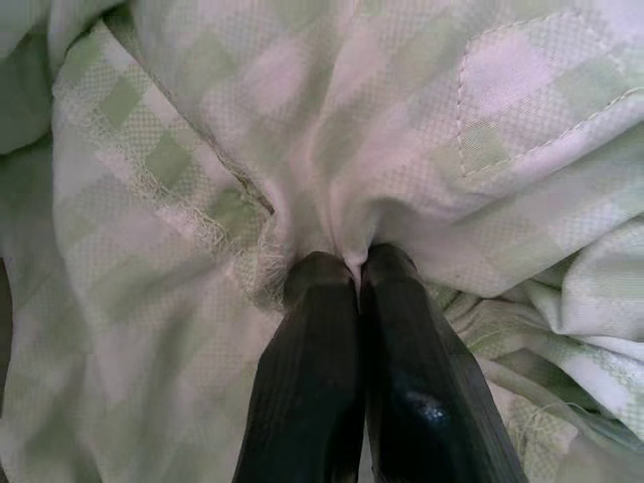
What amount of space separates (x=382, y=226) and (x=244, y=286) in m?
0.034

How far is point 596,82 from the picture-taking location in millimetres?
66

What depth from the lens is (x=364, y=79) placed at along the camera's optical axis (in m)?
0.075

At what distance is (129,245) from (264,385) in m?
0.048

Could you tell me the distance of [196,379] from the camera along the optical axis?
9.4 centimetres

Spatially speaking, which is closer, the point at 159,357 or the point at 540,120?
the point at 540,120

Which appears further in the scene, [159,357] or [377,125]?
[159,357]

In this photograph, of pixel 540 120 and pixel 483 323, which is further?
pixel 483 323

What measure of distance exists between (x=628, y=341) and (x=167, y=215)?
0.097 meters

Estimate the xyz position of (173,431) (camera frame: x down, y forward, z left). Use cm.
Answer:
(4.7, 9.8, 3.6)

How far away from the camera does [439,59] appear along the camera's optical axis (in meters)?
0.070

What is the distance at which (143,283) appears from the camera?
0.093 meters

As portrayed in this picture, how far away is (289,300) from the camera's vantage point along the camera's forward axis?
0.239 ft

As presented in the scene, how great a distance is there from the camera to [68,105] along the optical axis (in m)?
0.089

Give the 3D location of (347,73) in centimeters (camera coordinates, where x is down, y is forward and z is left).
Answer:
(-3.1, 7.6, -0.5)

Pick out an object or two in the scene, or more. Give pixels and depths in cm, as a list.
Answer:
- checked cloth (200, 150): 8.9 cm

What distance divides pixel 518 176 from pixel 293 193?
42 mm

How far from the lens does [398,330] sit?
6.4 centimetres
